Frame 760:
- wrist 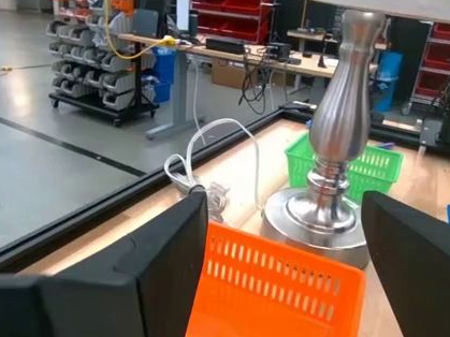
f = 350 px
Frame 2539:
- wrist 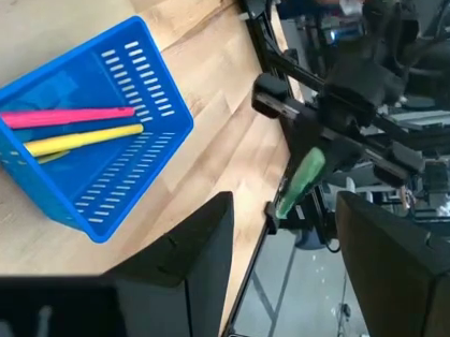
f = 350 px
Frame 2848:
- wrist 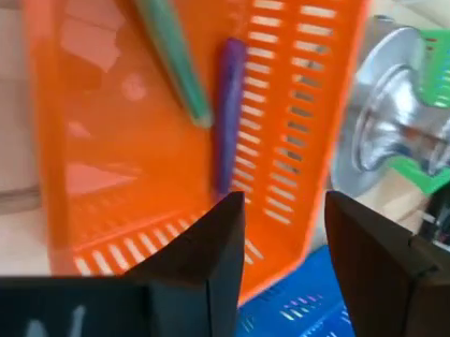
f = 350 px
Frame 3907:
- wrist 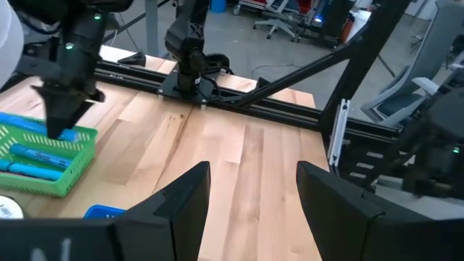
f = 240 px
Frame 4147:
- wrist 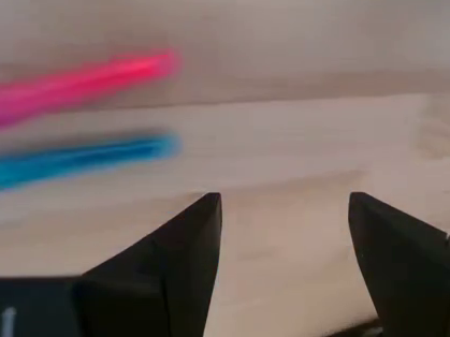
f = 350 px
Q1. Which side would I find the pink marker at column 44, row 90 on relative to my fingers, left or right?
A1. Left, as far as I can tell.

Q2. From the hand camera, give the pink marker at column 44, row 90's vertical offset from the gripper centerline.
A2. That's 0.033 m up, gripper frame.

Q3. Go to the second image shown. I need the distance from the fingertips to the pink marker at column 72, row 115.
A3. I'd put it at 0.228 m.

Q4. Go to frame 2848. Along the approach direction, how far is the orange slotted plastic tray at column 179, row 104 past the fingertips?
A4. 0.055 m forward.

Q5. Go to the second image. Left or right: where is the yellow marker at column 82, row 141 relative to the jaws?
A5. Pretty sure it's left.

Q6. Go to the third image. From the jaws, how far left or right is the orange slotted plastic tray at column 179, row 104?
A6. 0.044 m to the left.

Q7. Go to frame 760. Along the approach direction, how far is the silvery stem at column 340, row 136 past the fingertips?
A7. 0.219 m along the approach axis.

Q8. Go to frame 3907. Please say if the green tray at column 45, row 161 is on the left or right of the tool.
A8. Left.

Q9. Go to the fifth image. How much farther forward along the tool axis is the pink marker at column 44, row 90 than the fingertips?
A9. Roughly 0.028 m ahead of the tips.

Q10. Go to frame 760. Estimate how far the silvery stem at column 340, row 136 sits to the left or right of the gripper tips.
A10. It comes to 0.070 m to the right.

